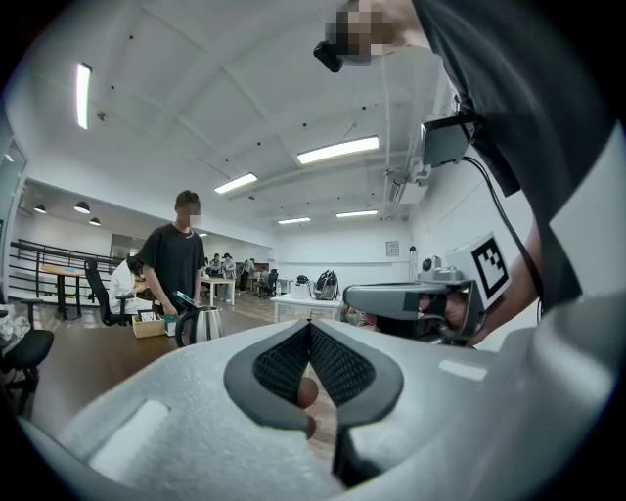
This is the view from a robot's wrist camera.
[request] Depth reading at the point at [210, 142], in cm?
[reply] 249
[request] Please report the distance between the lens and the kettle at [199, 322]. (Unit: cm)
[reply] 48
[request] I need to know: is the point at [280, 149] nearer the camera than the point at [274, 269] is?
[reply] yes
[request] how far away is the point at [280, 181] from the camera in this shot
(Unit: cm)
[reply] 375
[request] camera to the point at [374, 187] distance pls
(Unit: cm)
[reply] 385
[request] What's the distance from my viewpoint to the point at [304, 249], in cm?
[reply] 611
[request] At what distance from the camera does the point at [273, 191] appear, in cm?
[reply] 440
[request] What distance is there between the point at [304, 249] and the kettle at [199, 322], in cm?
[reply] 565
